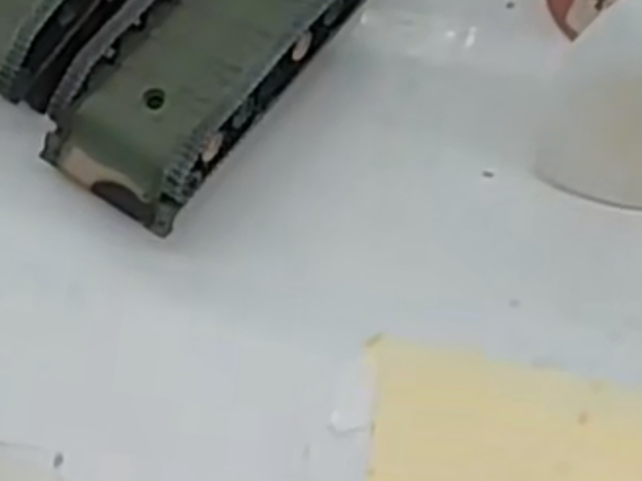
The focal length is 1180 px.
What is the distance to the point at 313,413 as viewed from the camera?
0.947 feet

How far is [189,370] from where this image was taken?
11.44 inches

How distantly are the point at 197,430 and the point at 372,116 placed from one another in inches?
4.01

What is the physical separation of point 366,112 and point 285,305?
6.3 cm

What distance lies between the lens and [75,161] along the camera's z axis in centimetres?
30.1

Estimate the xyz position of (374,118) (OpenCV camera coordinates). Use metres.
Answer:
(0.014, -0.033, 0.330)

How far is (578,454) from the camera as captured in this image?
289mm

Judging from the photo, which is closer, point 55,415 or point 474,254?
point 55,415

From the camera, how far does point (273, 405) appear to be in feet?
0.95

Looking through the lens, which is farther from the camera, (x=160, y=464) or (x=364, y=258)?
(x=364, y=258)

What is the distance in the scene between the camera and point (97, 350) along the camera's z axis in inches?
11.50

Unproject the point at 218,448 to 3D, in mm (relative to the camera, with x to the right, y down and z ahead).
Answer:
(-25, 51, 284)

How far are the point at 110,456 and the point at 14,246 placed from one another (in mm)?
63

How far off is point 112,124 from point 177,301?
4.7 centimetres

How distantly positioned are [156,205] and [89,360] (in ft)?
0.14

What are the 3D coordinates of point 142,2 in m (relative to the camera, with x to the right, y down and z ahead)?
(-0.047, -0.062, 0.308)

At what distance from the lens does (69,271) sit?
0.983 feet

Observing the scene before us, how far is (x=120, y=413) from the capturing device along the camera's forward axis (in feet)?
0.94

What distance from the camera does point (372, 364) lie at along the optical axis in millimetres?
296

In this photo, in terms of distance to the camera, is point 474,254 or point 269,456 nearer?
point 269,456

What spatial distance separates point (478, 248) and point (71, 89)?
0.11 metres
